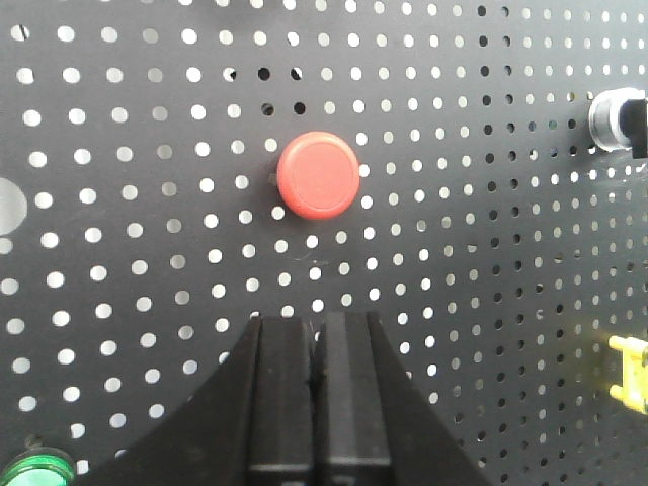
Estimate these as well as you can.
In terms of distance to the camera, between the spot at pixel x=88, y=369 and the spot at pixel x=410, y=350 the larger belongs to the spot at pixel x=410, y=350.
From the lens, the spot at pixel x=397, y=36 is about 25.5cm away.
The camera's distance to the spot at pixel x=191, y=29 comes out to 21.8cm.
